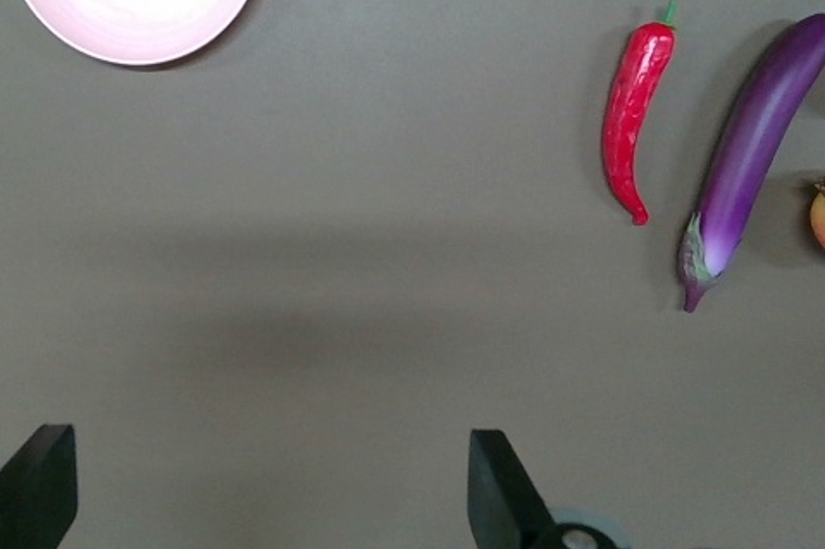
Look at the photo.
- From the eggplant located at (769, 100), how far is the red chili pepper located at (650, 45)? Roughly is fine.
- 99 mm
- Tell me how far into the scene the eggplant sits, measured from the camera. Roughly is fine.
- 498 mm
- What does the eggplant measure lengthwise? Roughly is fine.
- 224 mm
